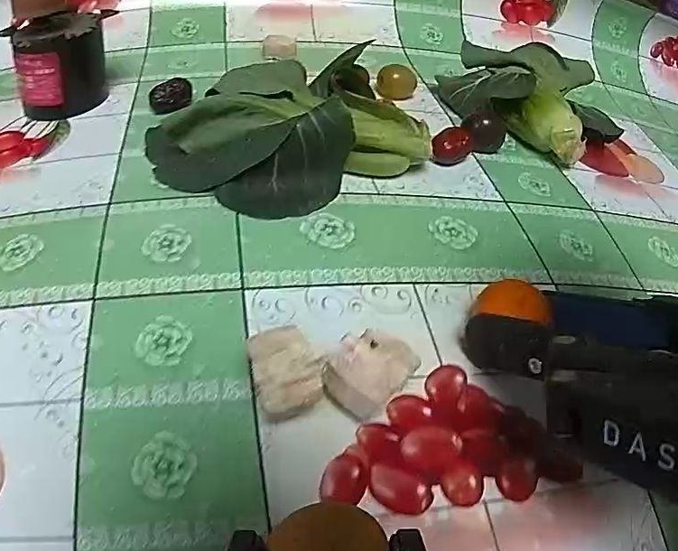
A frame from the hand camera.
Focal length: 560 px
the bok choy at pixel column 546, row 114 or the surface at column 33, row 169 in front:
The surface at column 33, row 169.
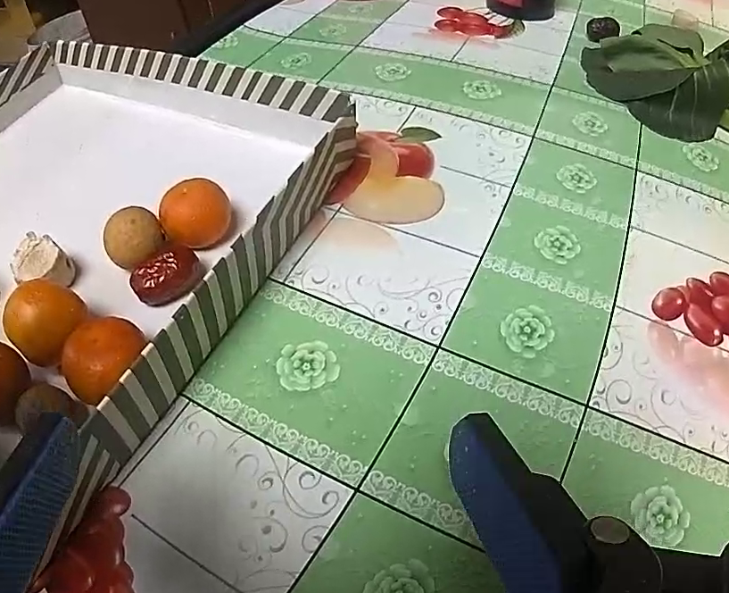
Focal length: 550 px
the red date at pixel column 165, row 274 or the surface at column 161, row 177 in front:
The red date at pixel column 165, row 274.
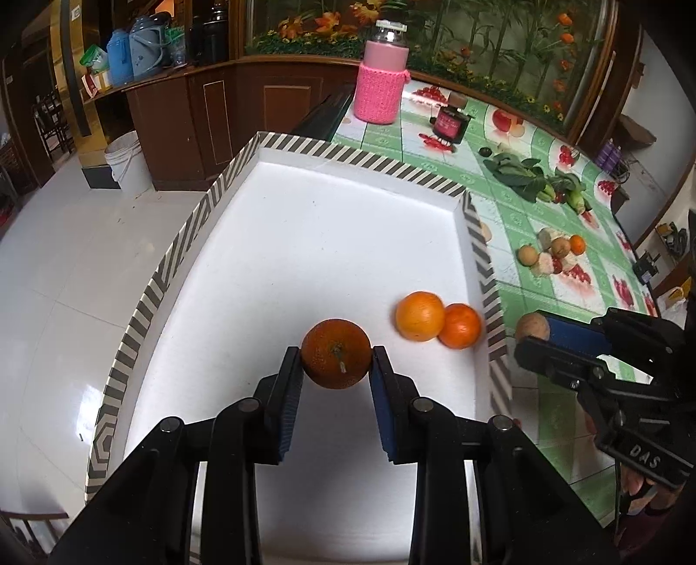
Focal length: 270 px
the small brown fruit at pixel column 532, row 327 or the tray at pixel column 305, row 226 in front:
The small brown fruit.
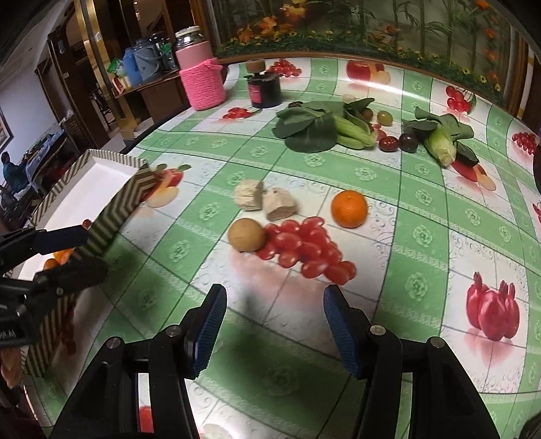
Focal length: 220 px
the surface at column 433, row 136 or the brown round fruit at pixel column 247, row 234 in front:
The brown round fruit at pixel column 247, row 234.
